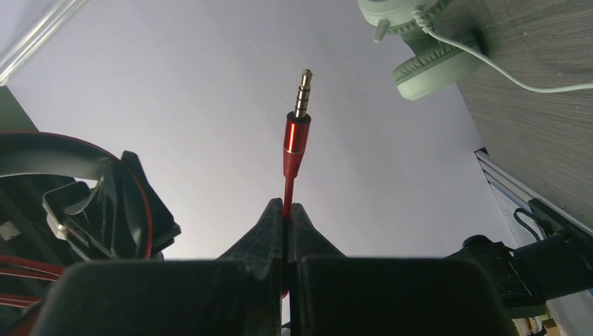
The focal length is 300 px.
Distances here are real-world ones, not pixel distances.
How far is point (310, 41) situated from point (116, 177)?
0.505 m

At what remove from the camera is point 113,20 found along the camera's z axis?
0.678 m

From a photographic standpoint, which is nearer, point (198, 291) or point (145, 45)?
point (198, 291)

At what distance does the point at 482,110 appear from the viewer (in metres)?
0.452

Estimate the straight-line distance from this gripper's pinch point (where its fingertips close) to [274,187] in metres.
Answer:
0.589

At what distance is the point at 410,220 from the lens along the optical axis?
0.704 meters

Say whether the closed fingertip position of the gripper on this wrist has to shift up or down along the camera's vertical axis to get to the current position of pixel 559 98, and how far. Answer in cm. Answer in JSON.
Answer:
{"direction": "up", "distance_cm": 8.1}

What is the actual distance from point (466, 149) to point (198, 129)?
60.2cm

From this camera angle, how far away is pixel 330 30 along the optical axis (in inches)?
23.88

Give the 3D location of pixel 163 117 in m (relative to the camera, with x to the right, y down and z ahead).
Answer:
(-0.314, -0.132, 0.730)

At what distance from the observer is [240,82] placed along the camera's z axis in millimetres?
671

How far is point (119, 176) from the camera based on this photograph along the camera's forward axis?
23.1cm

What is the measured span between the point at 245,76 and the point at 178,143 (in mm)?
237

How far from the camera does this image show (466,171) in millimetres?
647

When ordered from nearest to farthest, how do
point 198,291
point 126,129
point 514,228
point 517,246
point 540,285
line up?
point 198,291
point 540,285
point 514,228
point 517,246
point 126,129

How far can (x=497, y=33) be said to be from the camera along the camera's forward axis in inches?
11.75

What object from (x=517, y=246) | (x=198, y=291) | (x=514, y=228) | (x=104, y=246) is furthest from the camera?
(x=517, y=246)

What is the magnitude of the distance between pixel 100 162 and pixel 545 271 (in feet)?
1.533

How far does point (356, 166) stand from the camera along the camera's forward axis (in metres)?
0.685

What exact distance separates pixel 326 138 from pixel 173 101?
1.217 feet

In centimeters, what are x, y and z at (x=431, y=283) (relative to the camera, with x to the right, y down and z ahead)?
(1.5, 1.2, 3.3)

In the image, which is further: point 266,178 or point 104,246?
point 266,178

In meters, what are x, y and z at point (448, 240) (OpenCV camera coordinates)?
(0.364, 0.160, 0.703)

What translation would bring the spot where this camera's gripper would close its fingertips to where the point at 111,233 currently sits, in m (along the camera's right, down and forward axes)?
(-0.147, 0.033, 0.099)

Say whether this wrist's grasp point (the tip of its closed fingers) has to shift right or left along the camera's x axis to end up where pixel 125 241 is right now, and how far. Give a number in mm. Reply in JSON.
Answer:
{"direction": "left", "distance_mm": 134}

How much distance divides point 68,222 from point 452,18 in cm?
49.9

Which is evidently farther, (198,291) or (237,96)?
(237,96)
